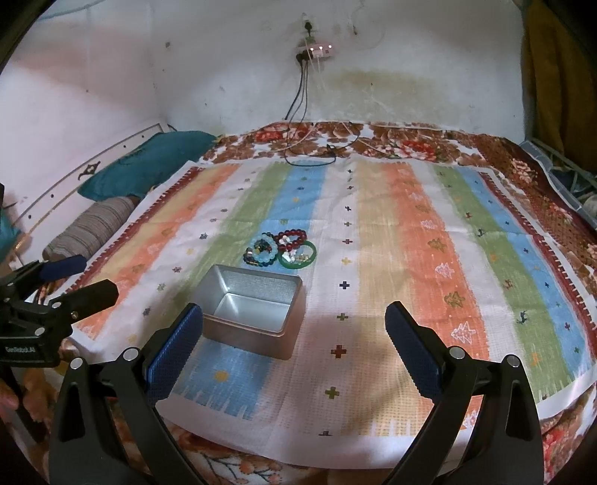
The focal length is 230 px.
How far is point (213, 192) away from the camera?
0.694m

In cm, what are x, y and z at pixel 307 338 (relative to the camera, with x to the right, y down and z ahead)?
(1.2, 12.7, 29.1)

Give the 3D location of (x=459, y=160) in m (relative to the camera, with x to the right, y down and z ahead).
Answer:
(0.641, -0.330, 0.706)

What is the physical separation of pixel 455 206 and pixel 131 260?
0.848m

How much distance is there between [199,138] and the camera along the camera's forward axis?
0.990 meters

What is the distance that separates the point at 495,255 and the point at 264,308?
0.477 m

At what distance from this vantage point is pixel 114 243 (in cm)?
53.3

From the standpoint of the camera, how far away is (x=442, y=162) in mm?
718

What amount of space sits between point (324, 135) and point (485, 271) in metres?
0.857

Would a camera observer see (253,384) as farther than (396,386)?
Yes

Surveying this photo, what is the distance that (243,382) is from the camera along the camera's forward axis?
24.0 cm

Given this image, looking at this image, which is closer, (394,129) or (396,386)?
(396,386)

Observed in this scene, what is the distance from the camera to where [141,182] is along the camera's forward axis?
71.2 cm

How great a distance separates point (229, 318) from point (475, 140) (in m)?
1.186

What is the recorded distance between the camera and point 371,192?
58.2cm

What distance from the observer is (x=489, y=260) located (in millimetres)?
347

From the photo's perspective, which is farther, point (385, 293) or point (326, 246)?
point (326, 246)
